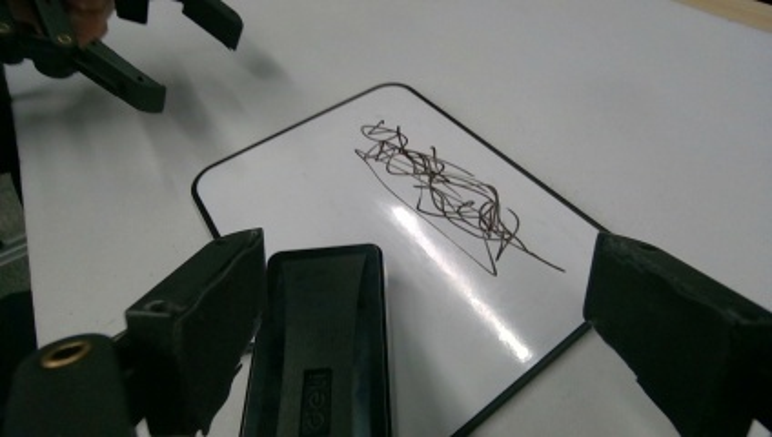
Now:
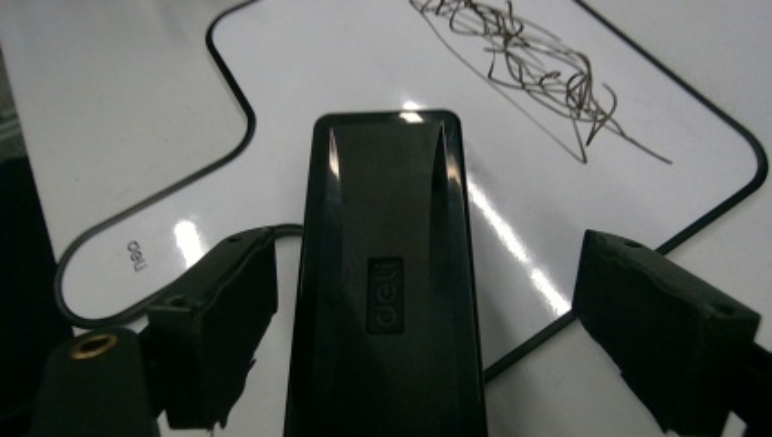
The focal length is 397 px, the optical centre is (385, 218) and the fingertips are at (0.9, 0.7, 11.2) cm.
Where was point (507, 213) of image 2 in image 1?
[432, 323]
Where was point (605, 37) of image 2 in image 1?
[508, 171]
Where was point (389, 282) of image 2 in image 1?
[320, 391]
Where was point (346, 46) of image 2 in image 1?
[304, 190]
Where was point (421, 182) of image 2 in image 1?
[348, 304]
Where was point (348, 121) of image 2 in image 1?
[294, 256]
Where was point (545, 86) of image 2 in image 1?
[462, 213]
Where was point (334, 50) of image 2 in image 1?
[294, 193]
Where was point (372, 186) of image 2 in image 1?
[309, 309]
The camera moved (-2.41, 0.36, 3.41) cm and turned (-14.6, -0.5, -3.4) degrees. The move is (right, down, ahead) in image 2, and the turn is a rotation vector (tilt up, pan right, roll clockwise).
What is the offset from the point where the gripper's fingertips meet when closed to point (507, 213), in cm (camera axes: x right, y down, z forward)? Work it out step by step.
Same point in image 1: (432, 323)
Lens distortion: small
Without the rotation = (432, 323) rotated by (14.6, 0.5, 3.4) degrees = (431, 222)
Disparity in x = 431 − 507 = -76 px
Pixels from centre = 431 − 385 = 46 px
Depth = (focal length × move right − pixels from centre × move ahead) ÷ disparity = (397 × (-2.41) − 46 × 3.41) ÷ (-76) = (-956.77 − 156.86) ÷ (-76) = -1113.63 ÷ (-76) = 14.7 cm
Right of the camera = (x − centre x) × depth ÷ focal length = (507 − 385) × 14.7 ÷ 397 = 4.5 cm
Down from the camera = (y − centre y) × depth ÷ focal length = (213 − 218) × 14.7 ÷ 397 = -0.2 cm
Offset = (right, down, depth) − fingertips = (4.5, -0.2, 14.7) − (0.9, 0.7, 11.2) = (3.6, -0.9, 3.5) cm
Between the fingers? no
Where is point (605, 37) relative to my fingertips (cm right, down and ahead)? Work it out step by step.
Same point in image 1: (508, 171)
Lens distortion: small
Without the rotation = (508, 171) rotated by (14.6, 0.5, 3.4) degrees = (526, 71)
Disparity in x = 526 − 605 = -79 px
Pixels from centre = 526 − 385 = 141 px
Depth = (focal length × move right − pixels from centre × move ahead) ÷ disparity = (397 × (-2.41) − 141 × 3.41) ÷ (-79) = (-956.77 − 480.81) ÷ (-79) = -1437.58 ÷ (-79) = 18.2 cm
Right of the camera ≈ 10.2 cm
Down from the camera ≈ -8.4 cm
Offset = (right, down, depth) − fingertips = (10.2, -8.4, 18.2) − (0.9, 0.7, 11.2) = (9.3, -9.1, 7.0) cm
Between the fingers? no
